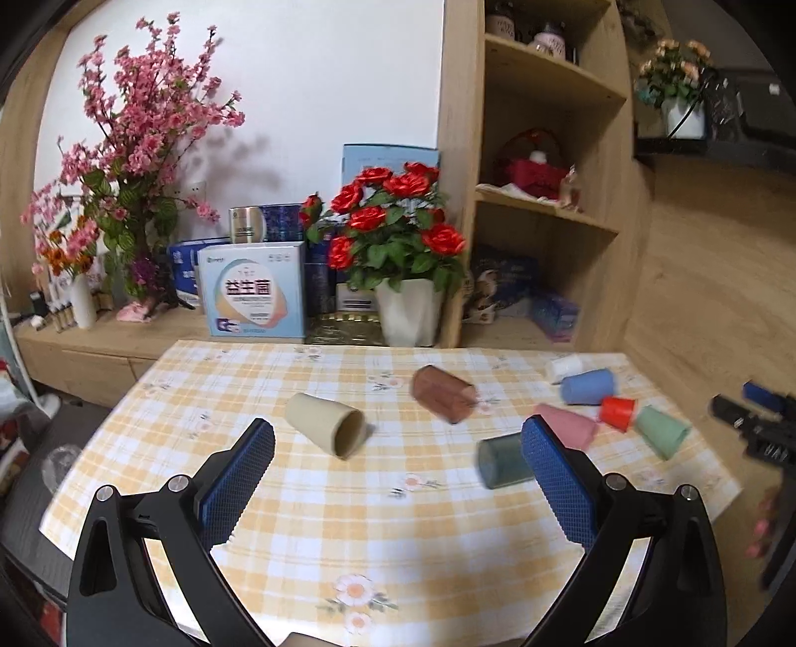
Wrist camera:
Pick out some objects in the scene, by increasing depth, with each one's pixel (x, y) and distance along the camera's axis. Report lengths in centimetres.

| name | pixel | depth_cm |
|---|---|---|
| light green cup | [501, 463] | 32.7 |
| pink cup | [575, 431] | 36.8 |
| beige cup | [339, 429] | 41.3 |
| red cup | [617, 412] | 43.3 |
| brown cup | [451, 398] | 44.1 |
| blue cup | [590, 388] | 49.3 |
| potted red rose plant | [392, 238] | 54.2 |
| white cup | [556, 370] | 56.8 |
| white vase | [409, 317] | 67.7 |
| light blue box | [252, 289] | 69.2 |
| light blue box | [356, 157] | 75.5 |

